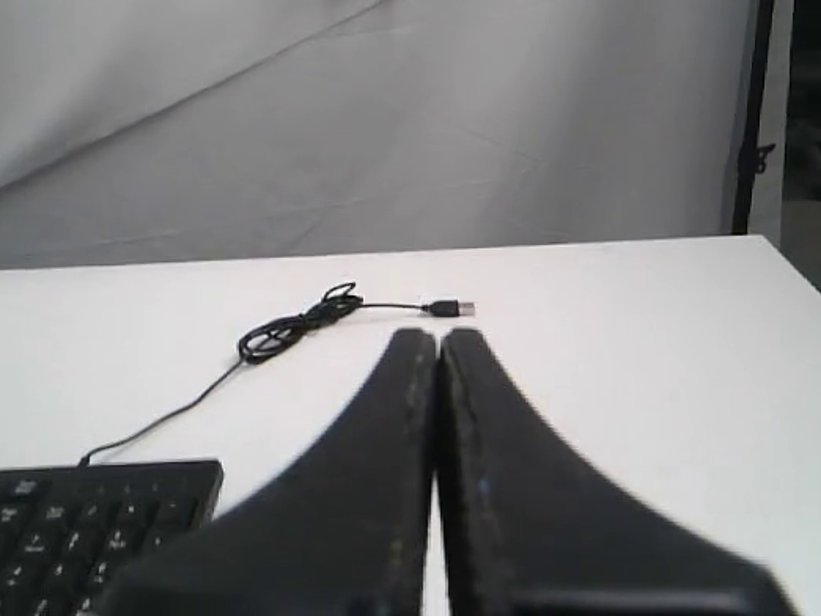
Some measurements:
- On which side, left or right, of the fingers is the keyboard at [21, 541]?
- Left.
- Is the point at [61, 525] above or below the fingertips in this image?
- Below.
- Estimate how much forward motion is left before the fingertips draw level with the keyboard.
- Roughly 18.3 cm.
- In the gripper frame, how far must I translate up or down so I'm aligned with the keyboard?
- Down by 19.5 cm.
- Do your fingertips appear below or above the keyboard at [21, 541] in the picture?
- Above.
